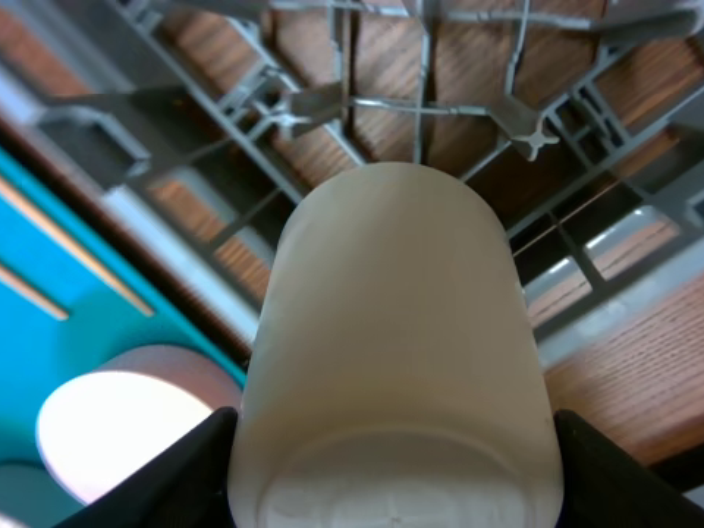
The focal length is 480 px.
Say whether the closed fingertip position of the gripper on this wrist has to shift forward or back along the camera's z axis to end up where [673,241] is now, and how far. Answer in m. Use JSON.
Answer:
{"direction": "forward", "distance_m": 0.044}

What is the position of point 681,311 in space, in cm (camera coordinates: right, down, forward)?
(18.0, 2.6, 24.4)

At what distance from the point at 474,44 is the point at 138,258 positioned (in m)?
0.216

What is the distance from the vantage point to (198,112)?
0.230 m

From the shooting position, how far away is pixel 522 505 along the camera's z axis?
0.069 m

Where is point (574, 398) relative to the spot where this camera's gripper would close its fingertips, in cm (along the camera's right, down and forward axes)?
(12.7, 4.7, 18.3)

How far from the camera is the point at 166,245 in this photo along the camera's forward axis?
15.8 cm

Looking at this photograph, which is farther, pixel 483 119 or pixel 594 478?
pixel 483 119

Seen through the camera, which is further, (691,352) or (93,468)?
(93,468)

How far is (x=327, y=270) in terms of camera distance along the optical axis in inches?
3.40

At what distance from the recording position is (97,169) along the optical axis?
15.7cm

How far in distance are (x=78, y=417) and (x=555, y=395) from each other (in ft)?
0.908

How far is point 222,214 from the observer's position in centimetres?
18.9

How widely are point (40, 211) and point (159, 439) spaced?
0.143 metres

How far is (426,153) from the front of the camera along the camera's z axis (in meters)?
0.230

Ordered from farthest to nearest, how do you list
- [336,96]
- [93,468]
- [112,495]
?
1. [93,468]
2. [336,96]
3. [112,495]

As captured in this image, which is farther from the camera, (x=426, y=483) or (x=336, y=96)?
(x=336, y=96)

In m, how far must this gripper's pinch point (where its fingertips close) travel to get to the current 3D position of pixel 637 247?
0.113

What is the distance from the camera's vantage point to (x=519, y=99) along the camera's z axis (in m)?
0.211

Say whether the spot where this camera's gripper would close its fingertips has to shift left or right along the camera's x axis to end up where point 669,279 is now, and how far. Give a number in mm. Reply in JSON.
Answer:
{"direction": "right", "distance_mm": 87}

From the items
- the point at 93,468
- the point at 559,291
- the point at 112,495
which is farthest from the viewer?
the point at 93,468

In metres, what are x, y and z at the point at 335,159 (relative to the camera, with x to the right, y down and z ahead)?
(-0.008, -0.052, 0.238)

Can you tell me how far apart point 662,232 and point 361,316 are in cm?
12.4

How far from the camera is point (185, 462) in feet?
0.239

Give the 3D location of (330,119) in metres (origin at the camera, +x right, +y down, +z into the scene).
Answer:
(-0.008, -0.060, 0.198)

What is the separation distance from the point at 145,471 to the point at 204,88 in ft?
0.646

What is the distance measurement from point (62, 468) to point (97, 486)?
2.3 cm
